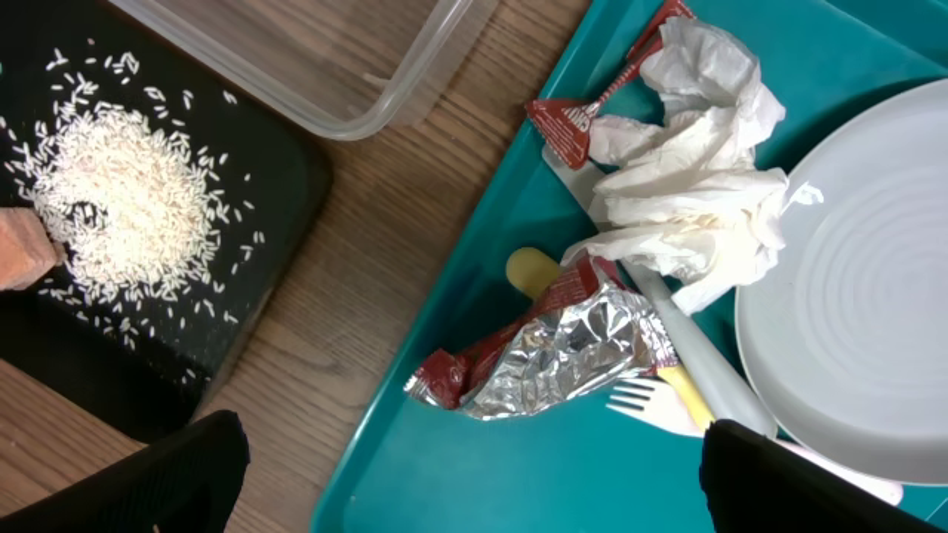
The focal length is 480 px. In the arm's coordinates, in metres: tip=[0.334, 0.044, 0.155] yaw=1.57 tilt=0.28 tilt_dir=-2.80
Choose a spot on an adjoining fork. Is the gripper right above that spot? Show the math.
Adjoining fork: pixel (639, 399)
Spot straight below the gripper: (503, 277)
Offset right in the picture: about 0.071 m
Offset up in the picture: about -0.061 m
Picture right, in the arm's axes = (cos(yaw), sin(yaw)) = (cos(1.57), sin(1.57)) = (0.001, 1.000)
Picture up, in the arm's axes = (-sin(yaw), cos(yaw)) = (-1.000, 0.001)
Move = offset right * picture right + offset up * picture up = 0.071 * (0.001, 1.000) + (-0.061) * (-1.000, 0.001) = (0.061, 0.071) m
Target = tip + move = (0.334, 0.044) + (0.061, 0.071) = (0.395, 0.115) m
Length of the move = sqrt(0.061^2 + 0.071^2) = 0.094 m
Lined up (within 0.02 m)? 0.094 >= 0.02, so no
